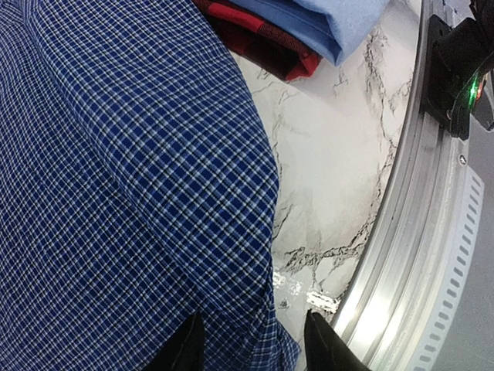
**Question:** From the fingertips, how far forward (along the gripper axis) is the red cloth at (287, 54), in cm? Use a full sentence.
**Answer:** The forward offset of the red cloth at (287, 54) from the gripper's fingertips along the approach axis is 13 cm.

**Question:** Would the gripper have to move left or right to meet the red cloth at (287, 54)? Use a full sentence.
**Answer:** In this image, the red cloth at (287, 54) sits on the gripper's right.

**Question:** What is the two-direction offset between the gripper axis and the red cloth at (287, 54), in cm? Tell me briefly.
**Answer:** You'd move 2 cm right and 11 cm up.

